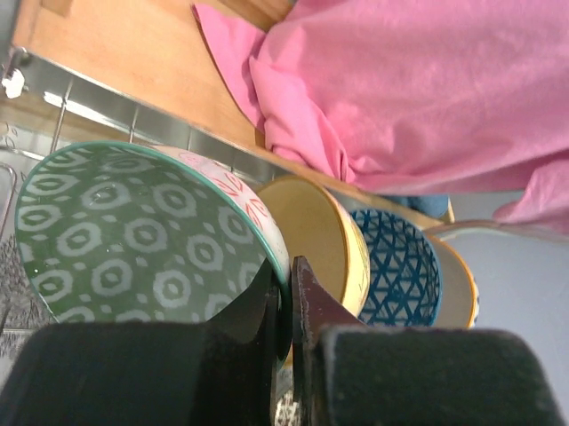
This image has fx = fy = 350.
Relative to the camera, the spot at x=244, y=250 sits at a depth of 6.4 inches.
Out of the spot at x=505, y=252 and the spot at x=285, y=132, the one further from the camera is the spot at x=505, y=252.
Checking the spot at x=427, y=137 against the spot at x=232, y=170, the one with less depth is the spot at x=232, y=170.
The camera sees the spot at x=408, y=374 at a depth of 1.2 inches.
